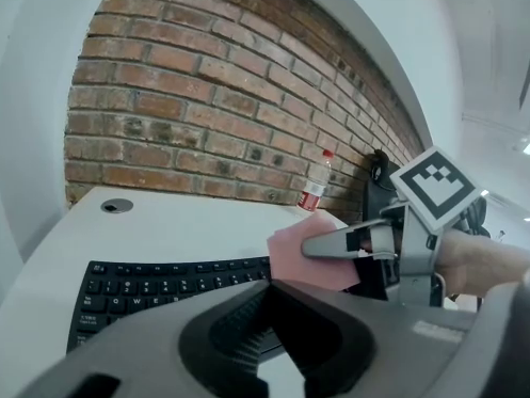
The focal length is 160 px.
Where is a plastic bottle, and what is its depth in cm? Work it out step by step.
Position in the image: (319, 171)
Endpoints: (307, 210), (327, 150)
Apparent span = √((327 − 307)² + (210 − 150)²) = 63 px
Actual span ≈ 19.2 cm
Depth = focal length × actual span / apparent span = 160 × 19.2 / 63 = 48.8 cm
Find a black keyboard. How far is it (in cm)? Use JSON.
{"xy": [150, 288], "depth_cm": 13.0}
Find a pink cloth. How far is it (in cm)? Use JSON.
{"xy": [336, 274], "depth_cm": 17.3}
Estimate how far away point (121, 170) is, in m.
0.31
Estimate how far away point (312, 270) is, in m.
0.19
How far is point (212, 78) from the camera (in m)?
0.32
